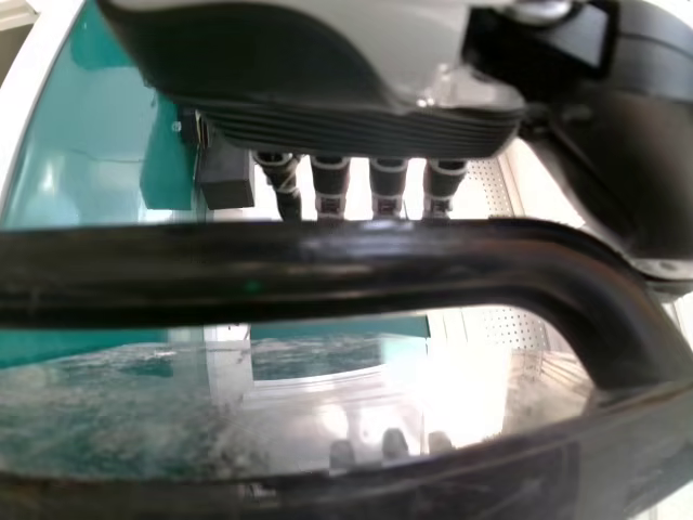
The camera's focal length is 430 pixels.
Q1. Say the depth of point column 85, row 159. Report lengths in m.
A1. ~0.285m

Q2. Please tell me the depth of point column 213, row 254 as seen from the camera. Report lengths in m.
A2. ~0.063m

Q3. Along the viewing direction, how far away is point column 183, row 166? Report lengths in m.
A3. ~0.623m

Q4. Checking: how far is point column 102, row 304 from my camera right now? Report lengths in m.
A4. ~0.061m

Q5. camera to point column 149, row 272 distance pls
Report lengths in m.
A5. ~0.061m

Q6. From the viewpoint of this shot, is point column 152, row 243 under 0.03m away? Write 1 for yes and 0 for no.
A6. 0

